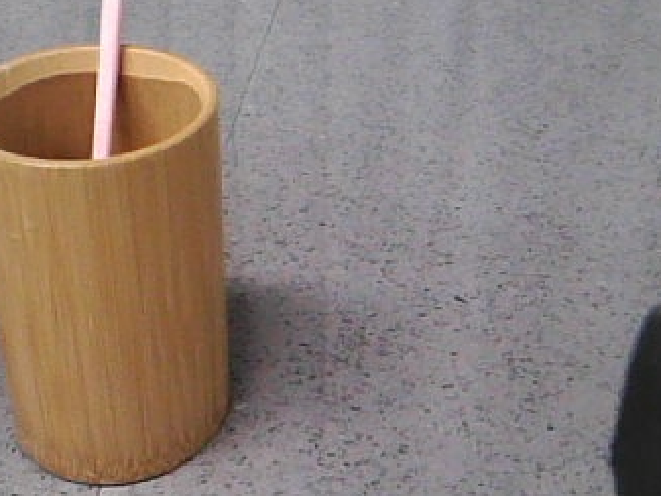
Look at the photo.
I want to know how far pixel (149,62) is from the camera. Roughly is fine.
13 inches
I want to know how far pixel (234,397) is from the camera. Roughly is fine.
15 inches
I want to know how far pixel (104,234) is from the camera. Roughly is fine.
11 inches
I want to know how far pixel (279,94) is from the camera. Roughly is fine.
23 inches
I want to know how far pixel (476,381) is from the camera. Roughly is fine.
15 inches
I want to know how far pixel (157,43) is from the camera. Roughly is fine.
25 inches
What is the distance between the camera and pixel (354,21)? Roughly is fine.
26 inches
